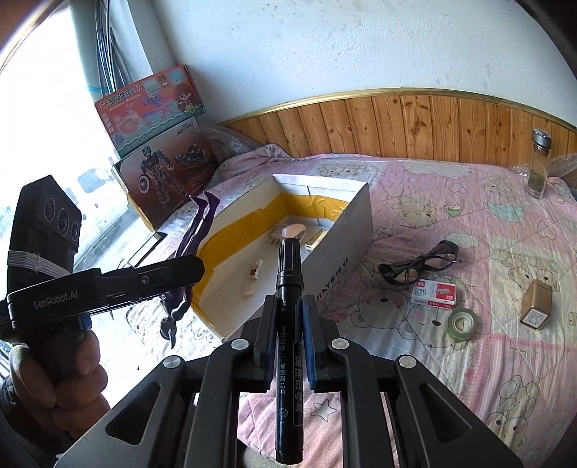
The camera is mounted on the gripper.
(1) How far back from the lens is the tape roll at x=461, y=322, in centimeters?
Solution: 22.1
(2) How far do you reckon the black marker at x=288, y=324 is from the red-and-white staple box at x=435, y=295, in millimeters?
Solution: 255
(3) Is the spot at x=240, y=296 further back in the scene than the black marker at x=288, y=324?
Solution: Yes.
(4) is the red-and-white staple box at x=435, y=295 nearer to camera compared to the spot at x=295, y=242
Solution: No.
